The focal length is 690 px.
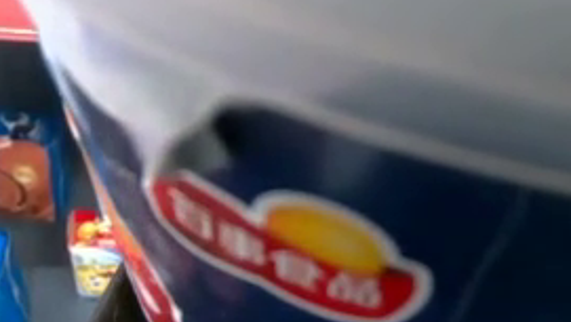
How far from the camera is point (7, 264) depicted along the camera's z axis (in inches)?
21.68

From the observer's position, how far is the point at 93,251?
57.2 cm

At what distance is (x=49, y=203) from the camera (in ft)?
2.101

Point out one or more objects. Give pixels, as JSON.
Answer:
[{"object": "dark blue lidded tub", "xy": [481, 304]}]

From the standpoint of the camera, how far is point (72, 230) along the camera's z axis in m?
0.580

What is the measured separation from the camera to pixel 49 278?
615 mm
